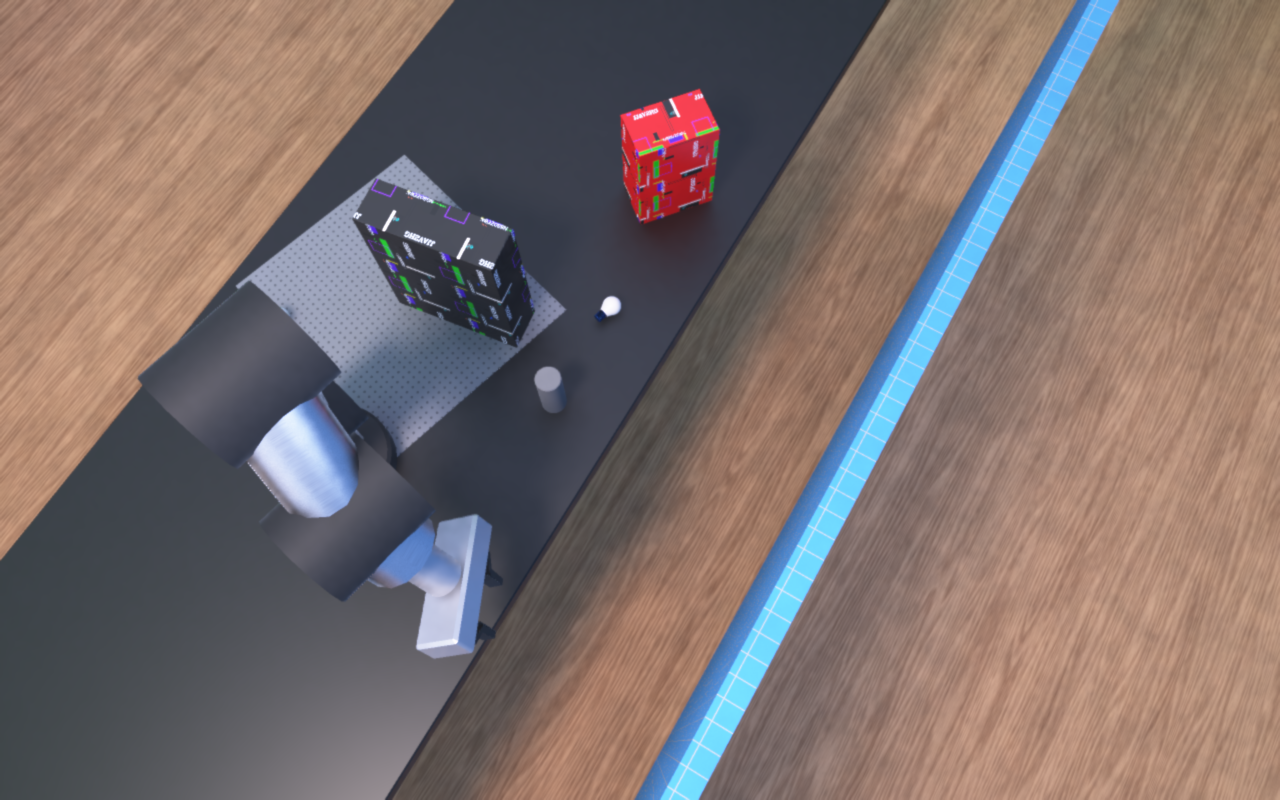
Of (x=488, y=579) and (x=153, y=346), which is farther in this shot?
(x=153, y=346)

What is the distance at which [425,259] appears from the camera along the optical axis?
1.072m

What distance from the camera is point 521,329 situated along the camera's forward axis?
3.984ft

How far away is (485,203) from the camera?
4.263 ft

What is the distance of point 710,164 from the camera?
1.212m

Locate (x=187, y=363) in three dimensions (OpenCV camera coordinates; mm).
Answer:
(-330, -27, 701)

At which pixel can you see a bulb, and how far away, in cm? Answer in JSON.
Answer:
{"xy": [608, 308], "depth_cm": 122.2}

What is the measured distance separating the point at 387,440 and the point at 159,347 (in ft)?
3.347

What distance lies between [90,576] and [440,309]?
518 mm

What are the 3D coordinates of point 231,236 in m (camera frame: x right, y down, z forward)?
(-0.851, -0.341, 2.000)

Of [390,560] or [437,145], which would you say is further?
[437,145]

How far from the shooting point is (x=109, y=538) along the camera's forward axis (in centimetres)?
114.9

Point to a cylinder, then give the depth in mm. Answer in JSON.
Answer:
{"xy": [550, 389], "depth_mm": 1122}

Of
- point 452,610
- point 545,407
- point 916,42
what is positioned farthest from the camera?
point 916,42

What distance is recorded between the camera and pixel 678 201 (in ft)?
4.155

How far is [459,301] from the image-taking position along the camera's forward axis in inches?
45.39

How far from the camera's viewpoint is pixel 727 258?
128.3 centimetres

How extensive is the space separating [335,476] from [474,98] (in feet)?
2.480

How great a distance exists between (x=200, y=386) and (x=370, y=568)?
215 millimetres
